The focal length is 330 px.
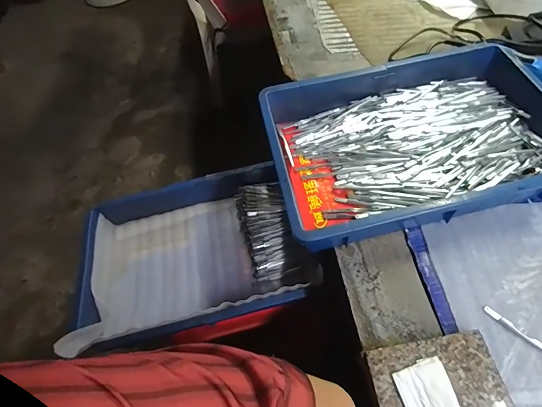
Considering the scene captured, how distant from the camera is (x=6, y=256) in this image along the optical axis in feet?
4.480

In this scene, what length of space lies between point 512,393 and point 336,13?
83.0 cm

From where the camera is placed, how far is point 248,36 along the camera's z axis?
4.096 feet

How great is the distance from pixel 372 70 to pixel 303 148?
0.579ft

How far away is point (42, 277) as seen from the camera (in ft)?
4.511

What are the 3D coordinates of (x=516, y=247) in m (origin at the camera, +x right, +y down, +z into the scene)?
(0.341, 0.061, 0.431)

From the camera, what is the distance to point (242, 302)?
1.770 ft

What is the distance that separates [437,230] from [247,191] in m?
0.383

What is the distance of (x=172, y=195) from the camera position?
720 millimetres

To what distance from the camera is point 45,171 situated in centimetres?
197.8

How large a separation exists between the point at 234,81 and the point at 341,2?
637 millimetres

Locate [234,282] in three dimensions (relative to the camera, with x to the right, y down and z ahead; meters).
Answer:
(-0.068, 0.151, 0.638)

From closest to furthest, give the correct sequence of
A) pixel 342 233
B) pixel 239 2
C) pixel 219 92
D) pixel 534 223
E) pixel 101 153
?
pixel 342 233 → pixel 534 223 → pixel 239 2 → pixel 219 92 → pixel 101 153

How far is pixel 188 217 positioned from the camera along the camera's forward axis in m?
0.730

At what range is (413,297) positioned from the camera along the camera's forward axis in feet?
1.363

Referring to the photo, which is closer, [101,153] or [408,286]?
[408,286]

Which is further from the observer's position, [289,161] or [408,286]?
[289,161]

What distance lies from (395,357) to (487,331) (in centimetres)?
12.8

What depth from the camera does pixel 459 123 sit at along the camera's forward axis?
1.699 feet

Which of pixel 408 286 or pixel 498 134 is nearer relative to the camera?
pixel 408 286

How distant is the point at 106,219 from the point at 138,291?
0.574ft

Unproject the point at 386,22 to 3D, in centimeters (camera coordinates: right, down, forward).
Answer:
(27.0, -42.3, 75.2)

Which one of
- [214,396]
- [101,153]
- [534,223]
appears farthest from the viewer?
[101,153]
